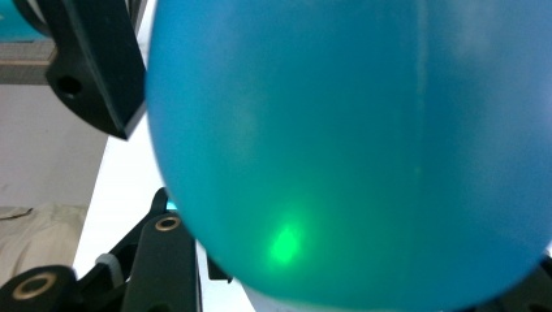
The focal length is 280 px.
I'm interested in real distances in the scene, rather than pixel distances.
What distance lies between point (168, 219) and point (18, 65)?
1732mm

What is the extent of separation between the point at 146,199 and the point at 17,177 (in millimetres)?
1119

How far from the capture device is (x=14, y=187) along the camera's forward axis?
1.005 m

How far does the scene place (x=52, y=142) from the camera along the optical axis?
43.33 inches

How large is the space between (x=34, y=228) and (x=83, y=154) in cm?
83.3

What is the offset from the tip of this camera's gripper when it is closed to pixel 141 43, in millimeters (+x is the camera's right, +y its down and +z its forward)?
(-189, -157, 265)

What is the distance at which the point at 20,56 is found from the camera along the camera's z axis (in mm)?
1317

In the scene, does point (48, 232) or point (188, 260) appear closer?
point (188, 260)

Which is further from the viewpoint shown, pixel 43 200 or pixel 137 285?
pixel 43 200

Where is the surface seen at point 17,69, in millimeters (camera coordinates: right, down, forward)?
(-1182, -394, 1289)

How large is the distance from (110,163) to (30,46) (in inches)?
61.98

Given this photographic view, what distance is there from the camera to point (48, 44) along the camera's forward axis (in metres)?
1.366

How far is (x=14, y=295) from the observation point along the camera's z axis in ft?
0.197

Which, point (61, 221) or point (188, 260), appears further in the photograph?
point (61, 221)

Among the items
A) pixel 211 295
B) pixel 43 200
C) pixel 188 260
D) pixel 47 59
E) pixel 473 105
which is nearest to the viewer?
pixel 473 105

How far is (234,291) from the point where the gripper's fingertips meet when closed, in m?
0.161

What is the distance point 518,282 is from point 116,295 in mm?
94

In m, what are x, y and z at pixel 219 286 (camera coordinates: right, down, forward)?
(-0.046, 0.107, 0.229)

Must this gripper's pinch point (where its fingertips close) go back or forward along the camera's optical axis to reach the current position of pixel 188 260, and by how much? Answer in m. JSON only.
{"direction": "back", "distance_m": 0.043}

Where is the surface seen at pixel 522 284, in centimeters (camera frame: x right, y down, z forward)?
(5.7, 3.0, 6.5)

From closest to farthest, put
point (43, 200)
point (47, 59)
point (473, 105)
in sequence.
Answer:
point (473, 105)
point (43, 200)
point (47, 59)

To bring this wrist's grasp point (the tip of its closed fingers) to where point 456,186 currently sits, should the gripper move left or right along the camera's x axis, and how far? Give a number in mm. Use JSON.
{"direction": "right", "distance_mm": 22}

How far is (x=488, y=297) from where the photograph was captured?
6.3 centimetres

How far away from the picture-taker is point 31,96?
47.52 inches

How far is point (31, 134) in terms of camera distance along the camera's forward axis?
111.8 cm

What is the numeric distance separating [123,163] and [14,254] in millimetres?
200

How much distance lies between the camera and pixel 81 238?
245mm
